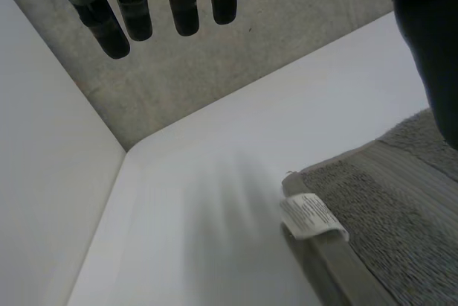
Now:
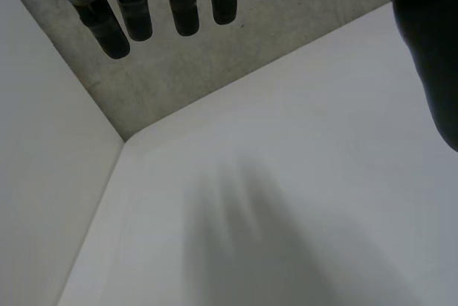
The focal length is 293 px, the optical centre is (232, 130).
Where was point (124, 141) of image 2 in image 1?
[126, 150]
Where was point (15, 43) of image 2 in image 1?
[9, 49]
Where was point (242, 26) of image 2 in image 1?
[250, 30]
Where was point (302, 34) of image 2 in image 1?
[313, 38]
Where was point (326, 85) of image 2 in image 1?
[343, 94]
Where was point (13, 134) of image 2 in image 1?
[3, 150]
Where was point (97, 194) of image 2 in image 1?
[95, 212]
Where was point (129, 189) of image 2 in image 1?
[131, 207]
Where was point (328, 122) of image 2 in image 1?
[350, 138]
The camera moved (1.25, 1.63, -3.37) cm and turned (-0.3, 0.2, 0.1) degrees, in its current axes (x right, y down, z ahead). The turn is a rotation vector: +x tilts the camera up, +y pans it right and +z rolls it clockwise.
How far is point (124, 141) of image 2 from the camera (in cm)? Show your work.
Same point in image 1: (126, 150)
Lens distortion: small
Without the rotation = (126, 150) rotated by (0.3, -0.2, -0.1) degrees = (125, 149)
Parallax in y = 149 - 141 = 8 px, too small to triangulate
Estimated depth ≈ 67.1 cm
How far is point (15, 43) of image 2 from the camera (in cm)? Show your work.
Same point in image 1: (9, 49)
Lens distortion: small
Without the rotation = (9, 49) rotated by (0.3, -0.2, -0.1) degrees = (7, 48)
Parallax in x = 7 - 15 = -8 px, too small to triangulate
Estimated depth ≈ 45.3 cm
